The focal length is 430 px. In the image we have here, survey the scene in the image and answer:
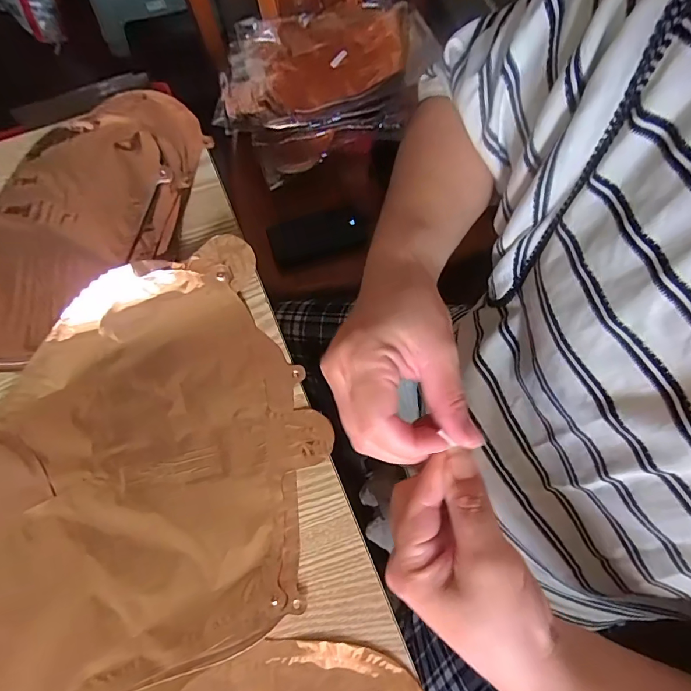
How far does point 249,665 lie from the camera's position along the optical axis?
0.24 meters

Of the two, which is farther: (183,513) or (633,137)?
(183,513)

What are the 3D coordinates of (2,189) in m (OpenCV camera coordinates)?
(-0.288, -0.127, 0.391)

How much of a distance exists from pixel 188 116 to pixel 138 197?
89 mm

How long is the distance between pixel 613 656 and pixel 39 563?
35.3 cm

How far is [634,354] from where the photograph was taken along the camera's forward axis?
8.63 inches

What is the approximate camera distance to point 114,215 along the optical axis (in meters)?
0.38

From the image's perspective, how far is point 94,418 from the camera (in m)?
0.31

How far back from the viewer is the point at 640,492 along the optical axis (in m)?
0.23

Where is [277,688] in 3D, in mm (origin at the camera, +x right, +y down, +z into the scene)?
(-41, 209, 237)

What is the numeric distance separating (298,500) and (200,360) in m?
0.12

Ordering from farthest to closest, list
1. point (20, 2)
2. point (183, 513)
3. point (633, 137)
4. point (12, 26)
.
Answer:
1. point (12, 26)
2. point (20, 2)
3. point (183, 513)
4. point (633, 137)

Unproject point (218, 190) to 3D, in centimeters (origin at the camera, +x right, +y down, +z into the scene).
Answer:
(-10.6, -12.6, 38.7)

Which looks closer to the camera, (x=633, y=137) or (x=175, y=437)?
(x=633, y=137)

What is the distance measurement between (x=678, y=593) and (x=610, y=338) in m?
0.15

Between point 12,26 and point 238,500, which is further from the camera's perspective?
point 12,26

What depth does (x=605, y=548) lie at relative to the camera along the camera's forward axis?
0.27 m

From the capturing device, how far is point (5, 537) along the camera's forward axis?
0.912ft

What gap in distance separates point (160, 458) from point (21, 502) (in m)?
0.10

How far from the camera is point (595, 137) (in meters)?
0.23

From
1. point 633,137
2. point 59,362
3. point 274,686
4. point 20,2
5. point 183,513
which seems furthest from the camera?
point 20,2

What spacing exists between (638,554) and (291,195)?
0.69 m

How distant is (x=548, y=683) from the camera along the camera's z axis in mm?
180
